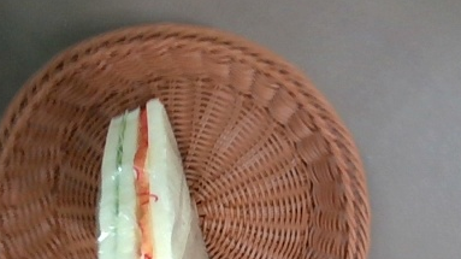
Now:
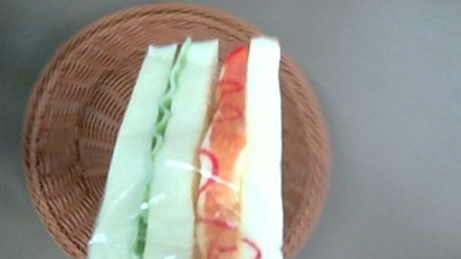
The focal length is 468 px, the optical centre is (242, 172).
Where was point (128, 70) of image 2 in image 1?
[137, 95]
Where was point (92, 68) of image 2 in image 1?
[94, 85]
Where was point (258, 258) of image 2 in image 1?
moved
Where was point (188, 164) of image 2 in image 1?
moved
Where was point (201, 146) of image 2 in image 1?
moved
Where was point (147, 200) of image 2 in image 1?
moved
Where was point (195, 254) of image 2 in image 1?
moved
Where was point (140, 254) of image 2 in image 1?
moved
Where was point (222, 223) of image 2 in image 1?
moved
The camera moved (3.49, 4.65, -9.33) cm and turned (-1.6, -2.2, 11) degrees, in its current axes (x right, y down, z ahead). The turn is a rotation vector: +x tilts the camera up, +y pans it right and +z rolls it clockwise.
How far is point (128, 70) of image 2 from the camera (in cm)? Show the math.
Same point in image 1: (137, 95)
Lens distortion: small
Corrected for the turn = (137, 95) rotated by (1.6, 2.2, -11) degrees = (141, 102)
Disparity in y = 102 - 70 = 32 px
Pixels from centre = 102 - 172 = -70 px
Depth = (focal length * move down - pixels from centre * move ahead) / disparity = (468 * 4.65 - (-70) * (-9.33)) / 32 = (2176.2 - 653.1) / 32 = 1523.1 / 32 = 47.6 cm
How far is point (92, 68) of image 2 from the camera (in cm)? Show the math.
Same point in image 1: (94, 85)
Lens distortion: small
Corrected for the turn = (94, 85) rotated by (1.6, 2.2, -11) degrees = (98, 101)
Disparity in y = 101 - 68 = 33 px
Pixels from centre = 101 - 172 = -71 px
Depth = (focal length * move down - pixels from centre * move ahead) / disparity = (468 * 4.65 - (-71) * (-9.33)) / 33 = (2176.2 - 662.43) / 33 = 1513.77 / 33 = 45.9 cm
